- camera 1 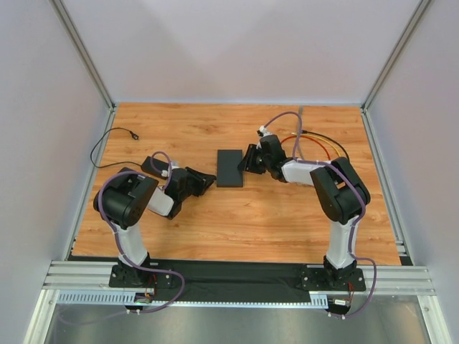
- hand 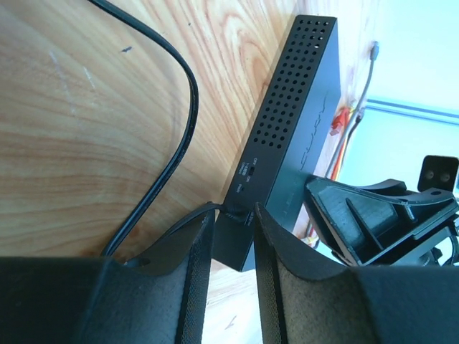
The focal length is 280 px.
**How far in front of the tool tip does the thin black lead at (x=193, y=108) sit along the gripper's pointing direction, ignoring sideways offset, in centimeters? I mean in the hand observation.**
1

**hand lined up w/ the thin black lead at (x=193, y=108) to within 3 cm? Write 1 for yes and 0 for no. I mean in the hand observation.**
0

